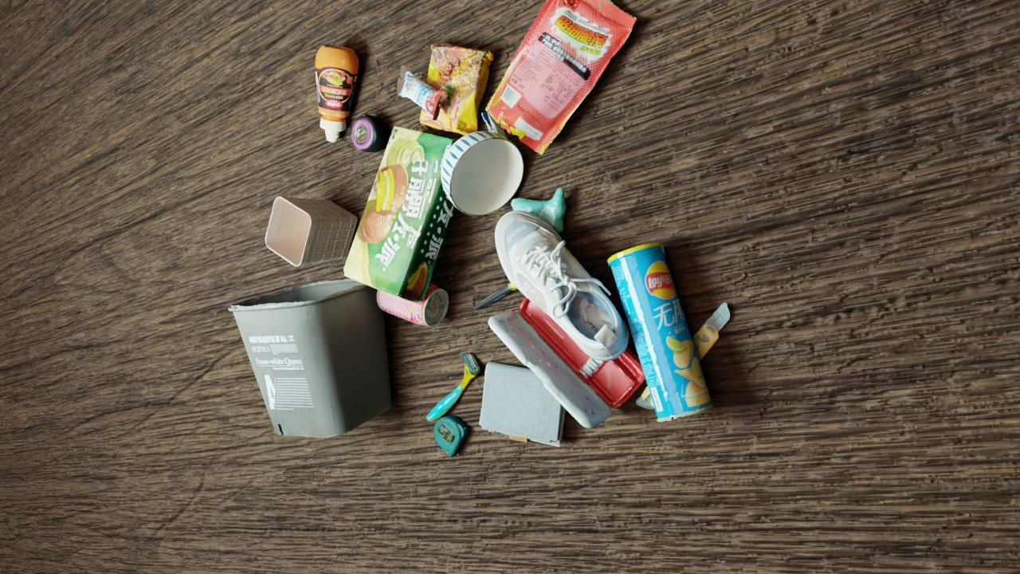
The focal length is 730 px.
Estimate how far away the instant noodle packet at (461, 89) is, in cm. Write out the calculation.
Edges: (463, 47), (447, 131)
Actual size parallel to the image plane ≈ 12.4 cm
Size in pixels = √((463 − 447)² + (131 − 47)²) = 86 px
Distance from the camera = focal length × actual size ÷ size in pixels = 730 × 12.4 ÷ 86 = 105.3 cm
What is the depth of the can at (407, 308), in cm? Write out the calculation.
Edges: (378, 306), (449, 297)
Actual size parallel to the image plane ≈ 10.9 cm
Size in pixels = √((449 − 378)² + (306 − 297)²) = 72 px
Distance from the camera = focal length × actual size ÷ size in pixels = 730 × 10.9 ÷ 72 = 110.5 cm
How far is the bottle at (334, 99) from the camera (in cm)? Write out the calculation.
Edges: (336, 45), (336, 141)
Actual size parallel to the image plane ≈ 15.4 cm
Size in pixels = 141 − 45 = 96 px
Distance from the camera = focal length × actual size ÷ size in pixels = 730 × 15.4 ÷ 96 = 117.1 cm
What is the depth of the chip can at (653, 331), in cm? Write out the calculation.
Edges: (633, 246), (686, 415)
Actual size parallel to the image plane ≈ 21.7 cm
Size in pixels = √((686 − 633)² + (415 − 246)²) = 177 px
Distance from the camera = focal length × actual size ÷ size in pixels = 730 × 21.7 ÷ 177 = 89.5 cm
